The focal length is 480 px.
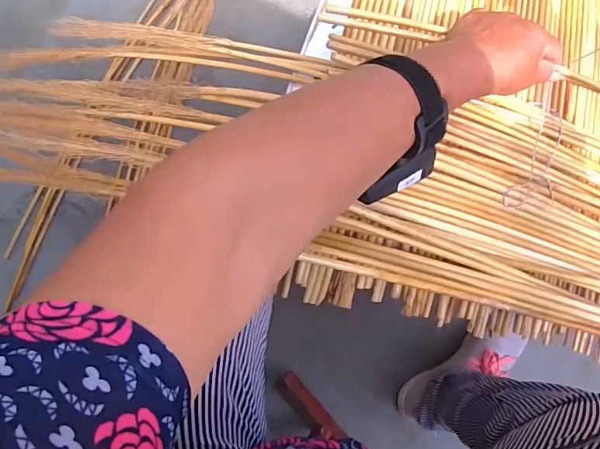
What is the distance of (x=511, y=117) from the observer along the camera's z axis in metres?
0.440

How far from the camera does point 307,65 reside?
477 millimetres

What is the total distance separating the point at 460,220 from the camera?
0.456 metres

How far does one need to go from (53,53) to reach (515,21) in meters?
0.511

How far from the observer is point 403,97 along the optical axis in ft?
0.873

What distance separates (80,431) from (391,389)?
0.678 m

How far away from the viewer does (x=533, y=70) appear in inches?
13.05

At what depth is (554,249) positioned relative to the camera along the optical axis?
0.457 m

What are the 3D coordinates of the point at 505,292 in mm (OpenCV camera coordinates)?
(203, 63, 438)

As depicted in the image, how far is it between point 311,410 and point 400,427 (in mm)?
162

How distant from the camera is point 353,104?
0.799 feet

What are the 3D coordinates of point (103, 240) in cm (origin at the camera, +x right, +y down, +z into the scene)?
(-7.7, 0.5, 17.7)

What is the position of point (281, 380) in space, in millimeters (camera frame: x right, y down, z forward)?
(-31, 239, 707)

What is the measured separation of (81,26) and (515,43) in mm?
479

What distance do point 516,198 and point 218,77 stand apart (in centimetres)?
49.4

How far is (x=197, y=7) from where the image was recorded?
70.6 cm

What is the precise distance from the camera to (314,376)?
2.403 ft

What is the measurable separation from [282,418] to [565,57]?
64.8 centimetres
